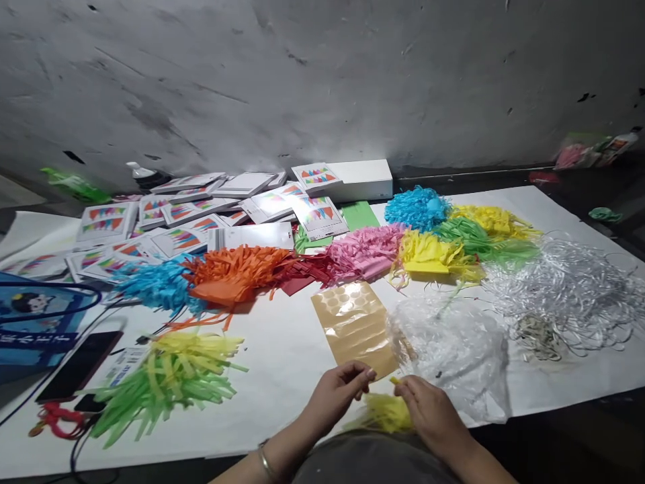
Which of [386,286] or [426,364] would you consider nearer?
[426,364]

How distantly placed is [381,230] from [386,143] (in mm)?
542

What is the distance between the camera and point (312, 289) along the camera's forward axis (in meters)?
0.666

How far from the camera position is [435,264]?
0.553 metres

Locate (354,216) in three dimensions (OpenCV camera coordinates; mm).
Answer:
(133, -142, 878)

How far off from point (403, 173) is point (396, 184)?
80 millimetres

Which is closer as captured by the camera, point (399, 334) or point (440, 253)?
point (399, 334)

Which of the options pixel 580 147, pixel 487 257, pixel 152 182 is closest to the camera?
pixel 487 257

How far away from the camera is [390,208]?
79.2 cm

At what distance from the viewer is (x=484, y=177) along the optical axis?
0.918 metres

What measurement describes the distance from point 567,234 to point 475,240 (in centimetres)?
36.4

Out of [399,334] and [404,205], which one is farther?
[404,205]

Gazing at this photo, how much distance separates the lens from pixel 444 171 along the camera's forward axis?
94.9cm

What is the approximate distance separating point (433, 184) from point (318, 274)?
2.668 ft

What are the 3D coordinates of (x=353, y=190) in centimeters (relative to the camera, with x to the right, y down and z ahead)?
(12.5, -28.4, 87.9)

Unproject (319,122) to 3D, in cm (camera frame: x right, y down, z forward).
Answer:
(-1.0, -61.1, 85.3)

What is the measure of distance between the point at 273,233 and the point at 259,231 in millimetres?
47

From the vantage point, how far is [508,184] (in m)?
0.799

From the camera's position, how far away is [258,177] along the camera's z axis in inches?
42.50

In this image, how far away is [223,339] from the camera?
0.621m

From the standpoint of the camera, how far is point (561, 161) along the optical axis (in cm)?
75.0

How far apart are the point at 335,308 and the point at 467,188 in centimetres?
86.9

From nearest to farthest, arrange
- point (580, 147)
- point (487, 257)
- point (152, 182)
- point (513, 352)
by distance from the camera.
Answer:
point (513, 352), point (487, 257), point (580, 147), point (152, 182)
